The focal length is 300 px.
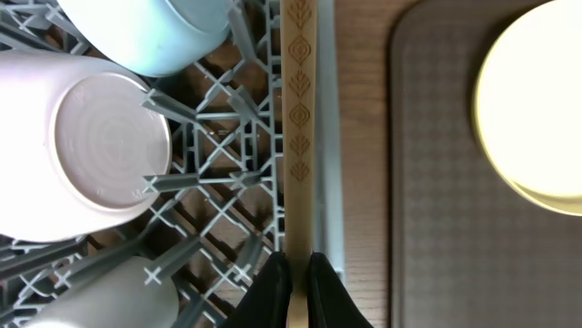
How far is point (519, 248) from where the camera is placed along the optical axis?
0.27m

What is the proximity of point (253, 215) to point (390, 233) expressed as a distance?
12.5 centimetres

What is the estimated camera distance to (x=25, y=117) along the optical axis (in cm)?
13.5

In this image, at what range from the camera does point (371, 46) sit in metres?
0.27

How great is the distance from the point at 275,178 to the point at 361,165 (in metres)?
0.08

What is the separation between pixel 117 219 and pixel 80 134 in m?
0.05

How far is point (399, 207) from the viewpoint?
0.27 m

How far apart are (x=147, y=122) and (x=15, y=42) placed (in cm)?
15.4

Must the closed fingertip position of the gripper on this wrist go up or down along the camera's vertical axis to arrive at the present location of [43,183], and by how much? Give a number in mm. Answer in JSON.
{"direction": "up", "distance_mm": 25}

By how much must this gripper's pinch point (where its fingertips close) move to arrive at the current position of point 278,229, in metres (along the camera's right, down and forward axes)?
(-0.012, 0.021, 0.156)

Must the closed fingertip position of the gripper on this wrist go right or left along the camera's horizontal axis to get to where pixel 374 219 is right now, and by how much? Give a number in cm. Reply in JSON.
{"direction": "right", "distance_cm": 7.4}

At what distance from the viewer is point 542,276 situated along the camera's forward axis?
267 mm

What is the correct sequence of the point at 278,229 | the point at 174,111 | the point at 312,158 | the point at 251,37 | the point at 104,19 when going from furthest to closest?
the point at 278,229 > the point at 251,37 > the point at 174,111 > the point at 104,19 > the point at 312,158

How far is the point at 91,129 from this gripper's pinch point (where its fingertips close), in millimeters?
132

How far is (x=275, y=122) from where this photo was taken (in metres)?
0.25

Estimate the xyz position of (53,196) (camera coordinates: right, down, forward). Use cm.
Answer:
(-11.8, 1.6, 14.4)

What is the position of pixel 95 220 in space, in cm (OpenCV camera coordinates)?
(-11.0, 3.1, 16.3)

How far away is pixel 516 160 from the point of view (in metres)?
0.27

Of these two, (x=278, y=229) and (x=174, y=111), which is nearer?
(x=174, y=111)

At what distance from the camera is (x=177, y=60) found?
19.0 cm

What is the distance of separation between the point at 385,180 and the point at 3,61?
267mm

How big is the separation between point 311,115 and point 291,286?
49mm

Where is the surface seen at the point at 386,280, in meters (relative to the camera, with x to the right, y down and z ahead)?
(0.083, 0.104, 0.266)

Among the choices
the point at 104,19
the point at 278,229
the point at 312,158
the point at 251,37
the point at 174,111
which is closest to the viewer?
the point at 312,158

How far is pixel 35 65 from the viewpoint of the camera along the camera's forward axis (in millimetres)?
147

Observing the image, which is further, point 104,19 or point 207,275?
point 207,275

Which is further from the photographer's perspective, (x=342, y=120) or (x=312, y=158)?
(x=342, y=120)
